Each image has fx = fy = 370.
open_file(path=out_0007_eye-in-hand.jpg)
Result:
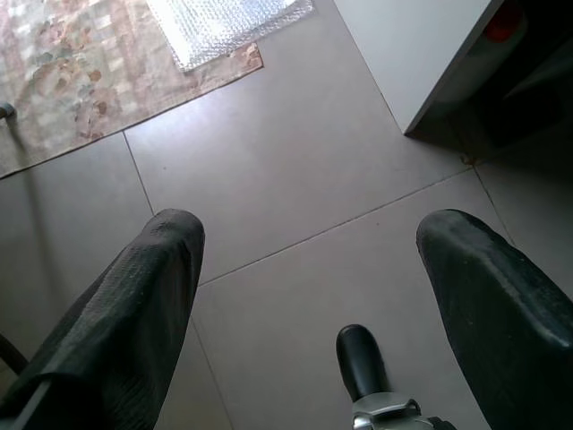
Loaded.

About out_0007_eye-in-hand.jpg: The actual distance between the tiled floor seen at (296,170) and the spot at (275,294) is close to 24 cm.
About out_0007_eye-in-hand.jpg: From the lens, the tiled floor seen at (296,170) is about 69 cm away.
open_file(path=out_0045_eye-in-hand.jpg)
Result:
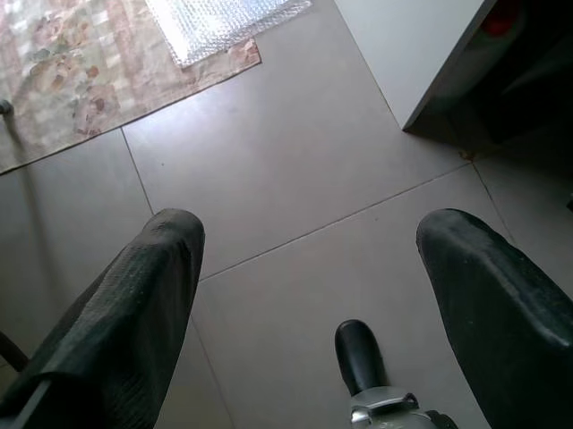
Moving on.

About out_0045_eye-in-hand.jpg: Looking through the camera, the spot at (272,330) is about 66 cm away.
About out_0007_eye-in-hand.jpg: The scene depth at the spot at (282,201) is 68 cm.
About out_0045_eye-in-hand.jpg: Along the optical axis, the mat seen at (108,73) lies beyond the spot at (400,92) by 14 cm.
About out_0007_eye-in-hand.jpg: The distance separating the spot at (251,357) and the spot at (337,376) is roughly 16 cm.
